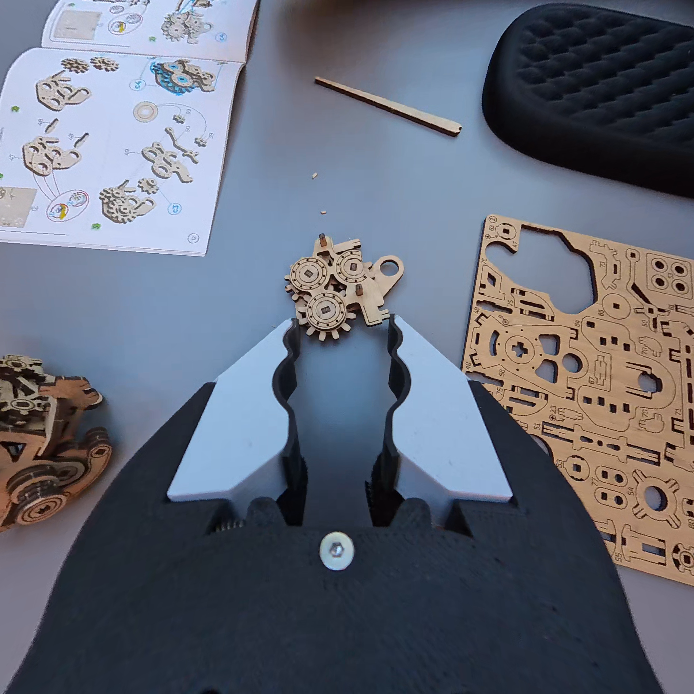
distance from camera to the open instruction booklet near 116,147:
179mm
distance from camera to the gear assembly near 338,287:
159mm
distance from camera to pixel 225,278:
163mm
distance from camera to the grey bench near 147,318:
155mm
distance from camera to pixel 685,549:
132mm
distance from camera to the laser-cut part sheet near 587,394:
149mm
